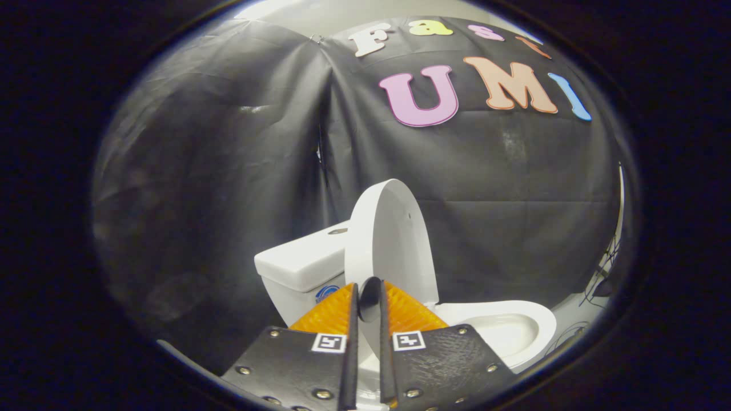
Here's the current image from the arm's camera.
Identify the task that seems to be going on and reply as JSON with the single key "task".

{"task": "moving the toilet lid with a gripper"}

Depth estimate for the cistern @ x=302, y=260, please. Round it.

about 0.21m

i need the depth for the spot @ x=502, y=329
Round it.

about 0.31m

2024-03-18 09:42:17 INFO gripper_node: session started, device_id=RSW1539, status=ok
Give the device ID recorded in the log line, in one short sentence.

The device ID is RSW1539.

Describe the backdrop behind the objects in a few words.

Black sheeting with colourful letters

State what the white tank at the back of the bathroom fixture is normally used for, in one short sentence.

It holds the water used for flushing.

